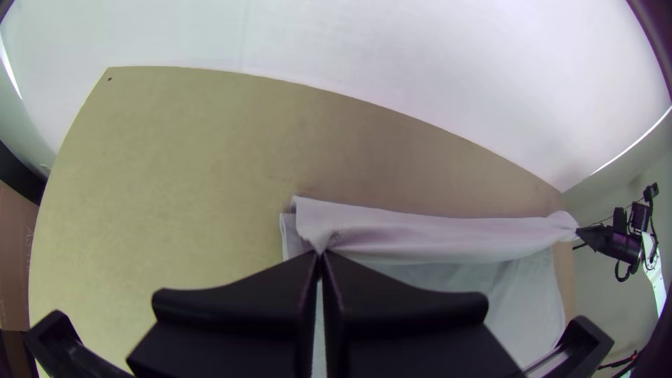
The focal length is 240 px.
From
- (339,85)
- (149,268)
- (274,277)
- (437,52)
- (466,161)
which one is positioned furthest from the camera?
(466,161)

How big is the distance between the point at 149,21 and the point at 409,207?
1.296 feet

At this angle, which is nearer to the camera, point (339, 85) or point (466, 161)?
point (339, 85)

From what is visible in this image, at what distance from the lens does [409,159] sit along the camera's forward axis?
300mm

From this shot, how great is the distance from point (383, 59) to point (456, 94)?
0.439ft

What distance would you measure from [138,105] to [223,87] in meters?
0.11

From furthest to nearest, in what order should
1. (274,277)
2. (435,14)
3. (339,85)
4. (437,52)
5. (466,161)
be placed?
(466,161) → (339,85) → (437,52) → (435,14) → (274,277)

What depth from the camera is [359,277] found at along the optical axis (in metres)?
0.07

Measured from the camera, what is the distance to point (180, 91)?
0.24 meters

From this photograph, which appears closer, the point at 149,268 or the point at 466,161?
the point at 149,268

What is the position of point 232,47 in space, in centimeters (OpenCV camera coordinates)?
(-10.9, -17.8, 24.5)

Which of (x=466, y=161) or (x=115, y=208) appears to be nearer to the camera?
(x=115, y=208)

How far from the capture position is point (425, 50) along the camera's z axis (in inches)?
9.74

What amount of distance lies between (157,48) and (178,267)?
275 mm

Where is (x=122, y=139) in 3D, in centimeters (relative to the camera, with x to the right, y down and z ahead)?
(-21.6, -5.7, 19.3)

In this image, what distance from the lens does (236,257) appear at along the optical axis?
0.19m

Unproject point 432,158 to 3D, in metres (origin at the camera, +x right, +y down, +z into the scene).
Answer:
(0.160, -0.047, 0.317)

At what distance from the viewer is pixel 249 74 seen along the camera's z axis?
27.5 centimetres

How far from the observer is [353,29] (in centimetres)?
23.0

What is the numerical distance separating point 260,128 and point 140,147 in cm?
13.5

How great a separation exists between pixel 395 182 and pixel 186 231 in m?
0.23

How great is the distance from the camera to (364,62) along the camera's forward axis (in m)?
0.27

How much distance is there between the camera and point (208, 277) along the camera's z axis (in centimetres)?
18.0
